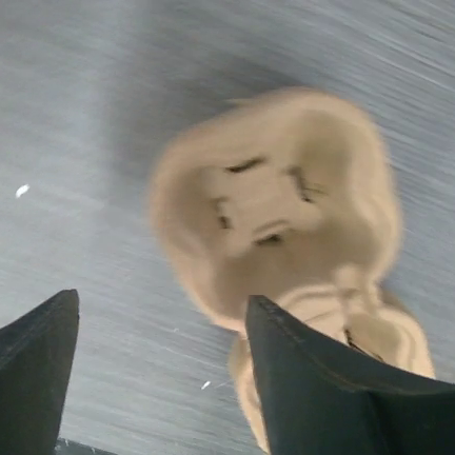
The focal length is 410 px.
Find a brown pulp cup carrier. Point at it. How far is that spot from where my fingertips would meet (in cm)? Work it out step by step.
Where the fingertips would meet: at (160, 302), depth ~ 14.9 cm
Brown pulp cup carrier: at (275, 204), depth ~ 22.3 cm
Ahead = object depth - fingertip depth = 22.3 - 14.9 = 7.4 cm
Right of the fingertips ~ 6.1 cm
Down from the fingertips ~ -4.4 cm
Total distance = sqrt(ahead**2 + right**2 + down**2) = sqrt(7.4**2 + 6.1**2 + (-4.4)**2) = 10.6 cm
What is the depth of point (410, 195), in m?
0.242
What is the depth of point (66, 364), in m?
0.130
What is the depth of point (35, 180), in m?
0.242
